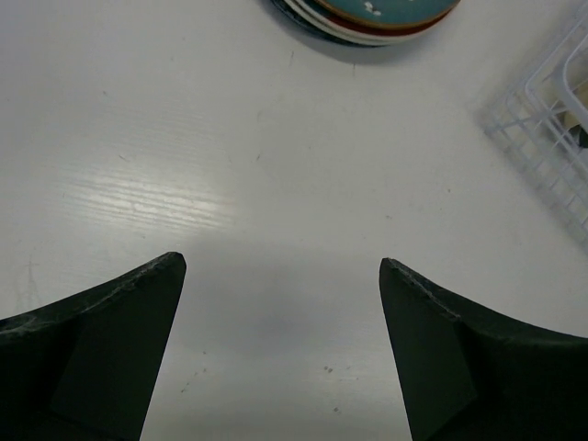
Distance, the point at column 369, row 70 to the point at column 579, row 261? Answer in inches.

13.2 inches

Along the viewing direction, how far away is the point at column 355, row 383? Answer in inches.

13.8 inches

What's the camera depth reading for the point at column 377, row 200? Answer in inches.

14.2 inches

how far is it the point at column 207, row 421 to the point at column 419, row 193
Answer in inches.

11.7 inches

In terms of distance to the camera, which is greater: the point at column 369, row 70 or the point at column 207, row 421?

the point at column 369, row 70

